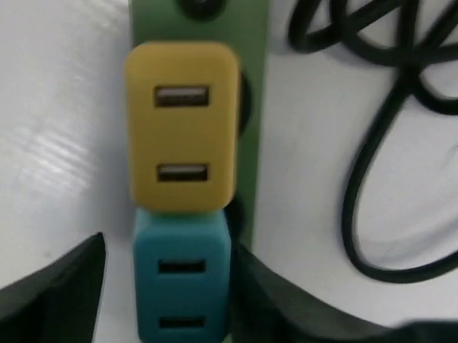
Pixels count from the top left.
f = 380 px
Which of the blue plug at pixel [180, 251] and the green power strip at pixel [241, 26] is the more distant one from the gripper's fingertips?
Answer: the green power strip
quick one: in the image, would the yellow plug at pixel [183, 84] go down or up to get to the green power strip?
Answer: up
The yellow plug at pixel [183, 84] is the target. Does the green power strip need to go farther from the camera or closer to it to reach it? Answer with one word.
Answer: closer
